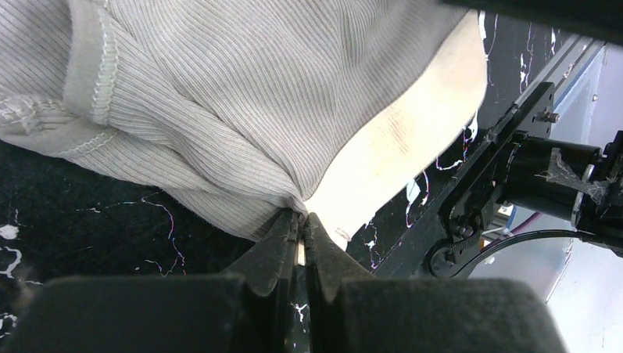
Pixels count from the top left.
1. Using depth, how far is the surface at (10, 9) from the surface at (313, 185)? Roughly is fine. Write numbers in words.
One hundred one millimetres.
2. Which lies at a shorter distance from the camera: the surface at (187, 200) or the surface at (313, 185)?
The surface at (187, 200).
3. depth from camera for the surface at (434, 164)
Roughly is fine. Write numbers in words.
Two hundred thirty millimetres.
